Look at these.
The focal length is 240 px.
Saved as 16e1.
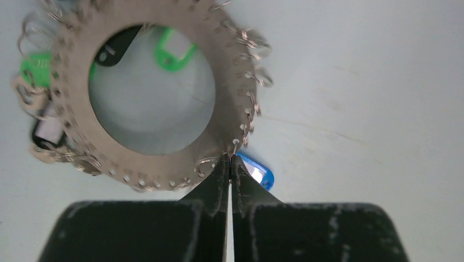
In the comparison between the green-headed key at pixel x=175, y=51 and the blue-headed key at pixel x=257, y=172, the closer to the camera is the green-headed key.
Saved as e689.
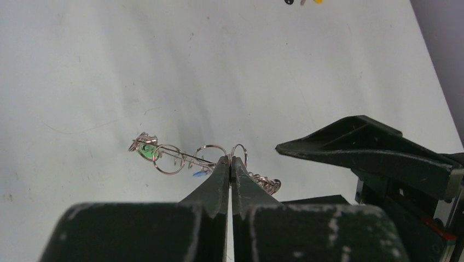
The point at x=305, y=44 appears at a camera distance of 502 millimetres.
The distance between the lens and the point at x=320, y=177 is 468 millimetres.
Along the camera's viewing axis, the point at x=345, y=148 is 199 millimetres out.
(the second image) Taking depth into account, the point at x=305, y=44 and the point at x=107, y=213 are 537 millimetres apart.
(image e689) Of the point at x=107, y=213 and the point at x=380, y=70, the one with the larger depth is the point at x=380, y=70.
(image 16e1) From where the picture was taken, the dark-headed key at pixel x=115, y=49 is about 159 millimetres away.
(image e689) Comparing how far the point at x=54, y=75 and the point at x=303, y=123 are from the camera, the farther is the point at x=303, y=123.
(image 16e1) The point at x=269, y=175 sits 191 millimetres from the camera.
